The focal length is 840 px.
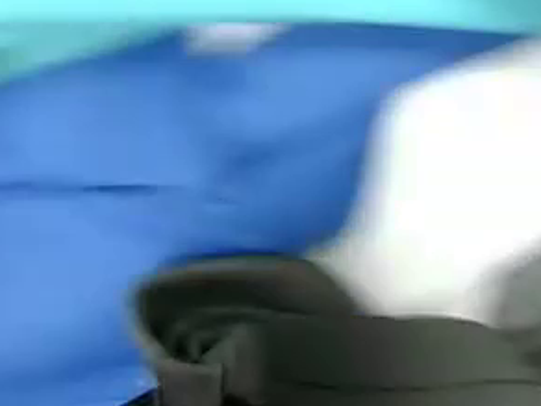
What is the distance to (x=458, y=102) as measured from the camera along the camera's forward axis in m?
0.138

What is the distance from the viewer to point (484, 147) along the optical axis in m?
0.140

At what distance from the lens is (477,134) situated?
139mm

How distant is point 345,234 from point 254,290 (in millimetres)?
19

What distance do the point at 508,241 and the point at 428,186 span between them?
17 mm

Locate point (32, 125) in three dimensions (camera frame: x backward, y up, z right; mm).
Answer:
(-132, 12, -37)

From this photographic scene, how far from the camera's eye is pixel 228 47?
13.1cm

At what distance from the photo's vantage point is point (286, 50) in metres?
0.131

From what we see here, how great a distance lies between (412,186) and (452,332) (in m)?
0.025

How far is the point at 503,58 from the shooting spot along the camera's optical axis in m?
0.137

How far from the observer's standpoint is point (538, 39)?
13.6 cm

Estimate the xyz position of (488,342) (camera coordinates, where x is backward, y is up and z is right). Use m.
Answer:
(-0.139, -0.023, 0.036)

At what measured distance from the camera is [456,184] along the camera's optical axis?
14.1cm

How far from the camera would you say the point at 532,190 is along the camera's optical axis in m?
0.143

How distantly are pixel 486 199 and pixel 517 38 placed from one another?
1.01 inches

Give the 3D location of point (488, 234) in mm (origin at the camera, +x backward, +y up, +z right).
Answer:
(-144, -5, 37)
